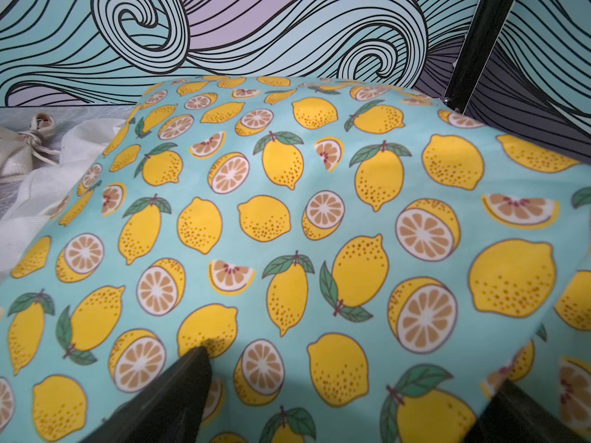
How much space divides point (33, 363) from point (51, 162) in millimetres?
252

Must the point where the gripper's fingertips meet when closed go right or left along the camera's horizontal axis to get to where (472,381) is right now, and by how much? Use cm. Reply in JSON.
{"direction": "right", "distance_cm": 3.8}

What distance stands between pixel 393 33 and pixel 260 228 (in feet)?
1.27

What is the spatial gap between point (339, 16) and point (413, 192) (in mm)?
350

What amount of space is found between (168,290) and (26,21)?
43.3 cm

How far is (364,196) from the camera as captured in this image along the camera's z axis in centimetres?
9.9

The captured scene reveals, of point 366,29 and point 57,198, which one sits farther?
point 366,29

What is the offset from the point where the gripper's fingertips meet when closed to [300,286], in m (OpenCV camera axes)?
(-0.008, -0.027, 0.002)

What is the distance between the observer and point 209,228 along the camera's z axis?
0.12m

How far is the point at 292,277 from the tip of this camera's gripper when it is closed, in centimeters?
3.2

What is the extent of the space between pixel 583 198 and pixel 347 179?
76mm

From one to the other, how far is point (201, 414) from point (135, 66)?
43.2 cm

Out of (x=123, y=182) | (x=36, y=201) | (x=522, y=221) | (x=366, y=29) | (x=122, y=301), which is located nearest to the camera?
(x=522, y=221)

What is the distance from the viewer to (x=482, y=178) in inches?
3.33

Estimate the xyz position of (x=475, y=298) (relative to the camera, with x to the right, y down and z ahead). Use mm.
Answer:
(54, 21, 69)

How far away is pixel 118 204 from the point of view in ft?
0.45

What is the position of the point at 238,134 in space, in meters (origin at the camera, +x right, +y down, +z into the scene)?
(-0.029, -0.043, 0.135)

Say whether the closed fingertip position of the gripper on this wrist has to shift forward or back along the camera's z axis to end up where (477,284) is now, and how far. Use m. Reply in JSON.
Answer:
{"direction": "back", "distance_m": 0.025}

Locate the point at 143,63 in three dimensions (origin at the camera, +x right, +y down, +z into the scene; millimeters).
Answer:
(-212, -209, 373)

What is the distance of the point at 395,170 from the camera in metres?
0.10

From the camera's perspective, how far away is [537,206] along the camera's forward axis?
0.237ft

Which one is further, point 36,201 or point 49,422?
point 36,201

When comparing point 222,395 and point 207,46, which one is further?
point 207,46

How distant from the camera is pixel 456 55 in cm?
37.1

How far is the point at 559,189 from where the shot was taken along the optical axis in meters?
0.07

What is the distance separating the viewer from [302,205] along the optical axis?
0.11 meters

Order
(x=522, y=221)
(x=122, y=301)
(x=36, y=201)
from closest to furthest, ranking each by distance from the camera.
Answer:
(x=522, y=221) < (x=122, y=301) < (x=36, y=201)
